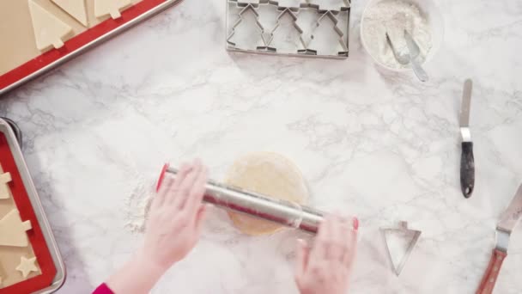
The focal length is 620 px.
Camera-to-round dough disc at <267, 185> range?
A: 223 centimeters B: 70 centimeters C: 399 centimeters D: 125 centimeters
D
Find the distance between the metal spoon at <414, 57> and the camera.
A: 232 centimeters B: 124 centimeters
B
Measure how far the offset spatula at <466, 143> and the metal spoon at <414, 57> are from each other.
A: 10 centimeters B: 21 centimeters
B
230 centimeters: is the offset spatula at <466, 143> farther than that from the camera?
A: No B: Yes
A
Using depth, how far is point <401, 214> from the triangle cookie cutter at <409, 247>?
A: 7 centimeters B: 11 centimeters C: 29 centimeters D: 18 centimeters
A
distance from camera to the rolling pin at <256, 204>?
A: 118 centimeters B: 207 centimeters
A
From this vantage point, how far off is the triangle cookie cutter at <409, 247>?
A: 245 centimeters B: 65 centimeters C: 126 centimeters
C
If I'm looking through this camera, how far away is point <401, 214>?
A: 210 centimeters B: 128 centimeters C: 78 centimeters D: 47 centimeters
B
